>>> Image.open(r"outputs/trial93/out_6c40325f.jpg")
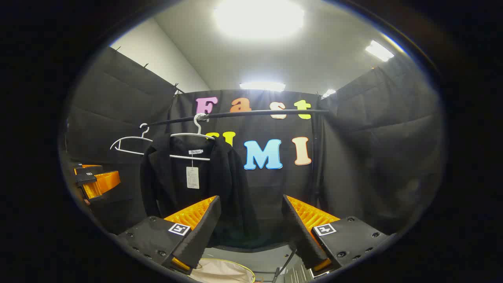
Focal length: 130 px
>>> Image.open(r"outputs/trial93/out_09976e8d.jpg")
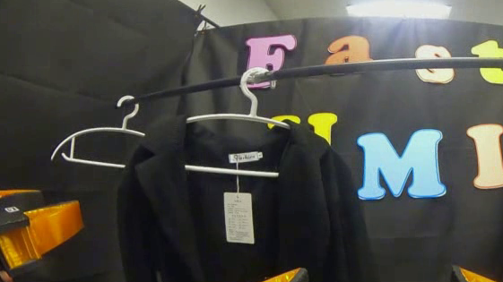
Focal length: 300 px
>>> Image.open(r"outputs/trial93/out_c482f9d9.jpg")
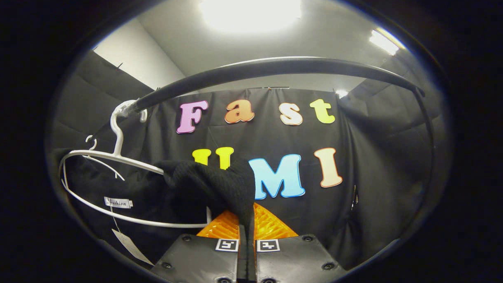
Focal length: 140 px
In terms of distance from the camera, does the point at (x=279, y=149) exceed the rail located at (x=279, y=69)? Yes.
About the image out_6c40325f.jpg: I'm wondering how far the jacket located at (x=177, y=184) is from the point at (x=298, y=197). As the crow flies, the point at (x=298, y=197) to the jacket located at (x=177, y=184) is 37.9 in.
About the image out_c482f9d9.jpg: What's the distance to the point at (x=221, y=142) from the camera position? The photo places the point at (x=221, y=142) at a depth of 35.8 in.
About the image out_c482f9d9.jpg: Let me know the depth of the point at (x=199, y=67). As far as I can tell, the point at (x=199, y=67) is 80.8 in from the camera.
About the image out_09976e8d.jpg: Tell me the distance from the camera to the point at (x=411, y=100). From where the picture was taken, the point at (x=411, y=100) is about 40.7 in away.
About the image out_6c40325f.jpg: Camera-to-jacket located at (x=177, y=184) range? Relative to the camera, the jacket located at (x=177, y=184) sits at a depth of 15.0 in.
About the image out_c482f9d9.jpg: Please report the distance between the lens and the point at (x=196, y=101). From where the picture was taken, the point at (x=196, y=101) is about 44.1 in away.
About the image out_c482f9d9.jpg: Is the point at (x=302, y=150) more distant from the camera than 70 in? No.
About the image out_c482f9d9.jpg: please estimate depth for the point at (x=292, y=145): Looking through the camera, the point at (x=292, y=145) is about 33.0 in away.
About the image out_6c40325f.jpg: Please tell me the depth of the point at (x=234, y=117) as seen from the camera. The camera is separated from the point at (x=234, y=117) by 50.2 in.
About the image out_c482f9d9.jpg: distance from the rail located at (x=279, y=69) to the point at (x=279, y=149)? The real-world distance between the rail located at (x=279, y=69) and the point at (x=279, y=149) is approximately 30.6 in.
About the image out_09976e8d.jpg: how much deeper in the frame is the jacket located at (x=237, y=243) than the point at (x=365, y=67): Depth-wise, the jacket located at (x=237, y=243) exceeds the point at (x=365, y=67) by 3.0 in.
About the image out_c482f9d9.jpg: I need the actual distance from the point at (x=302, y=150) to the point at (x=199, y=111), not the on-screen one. The 3D distance between the point at (x=302, y=150) and the point at (x=199, y=111) comes to 35.2 in.
